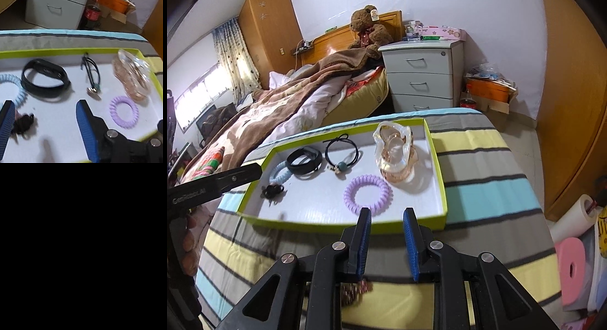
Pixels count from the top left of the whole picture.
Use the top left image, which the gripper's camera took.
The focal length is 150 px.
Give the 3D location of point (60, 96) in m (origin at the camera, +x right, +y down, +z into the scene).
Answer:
(-0.028, 0.021, 0.210)

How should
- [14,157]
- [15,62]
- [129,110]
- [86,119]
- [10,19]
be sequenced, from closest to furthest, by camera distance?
[86,119] → [14,157] → [15,62] → [129,110] → [10,19]

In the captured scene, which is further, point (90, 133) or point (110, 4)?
point (110, 4)

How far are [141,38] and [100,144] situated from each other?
379 millimetres

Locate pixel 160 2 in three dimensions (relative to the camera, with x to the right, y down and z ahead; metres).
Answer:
(0.729, -0.637, 1.086)

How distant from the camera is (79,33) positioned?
303mm

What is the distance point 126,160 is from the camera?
0.218 feet

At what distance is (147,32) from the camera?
127.7cm

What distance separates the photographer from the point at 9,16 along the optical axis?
0.97m

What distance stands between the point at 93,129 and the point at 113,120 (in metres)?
0.14

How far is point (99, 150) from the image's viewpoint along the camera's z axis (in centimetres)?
7.7

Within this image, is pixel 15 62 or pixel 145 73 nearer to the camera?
pixel 15 62

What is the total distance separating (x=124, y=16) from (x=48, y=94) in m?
1.10

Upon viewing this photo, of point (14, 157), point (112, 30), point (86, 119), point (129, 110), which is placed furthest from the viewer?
point (112, 30)

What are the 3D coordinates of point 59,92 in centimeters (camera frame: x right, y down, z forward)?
(-2.8, 1.5, 19.7)

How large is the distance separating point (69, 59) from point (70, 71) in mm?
20

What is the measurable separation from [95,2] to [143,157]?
3.415ft

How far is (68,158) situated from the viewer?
0.17m

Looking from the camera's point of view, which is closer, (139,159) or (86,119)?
(139,159)

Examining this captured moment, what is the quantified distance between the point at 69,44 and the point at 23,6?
1053 mm

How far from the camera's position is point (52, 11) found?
36.15 inches

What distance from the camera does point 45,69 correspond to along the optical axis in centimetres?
21.0

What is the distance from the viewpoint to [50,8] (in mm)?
901
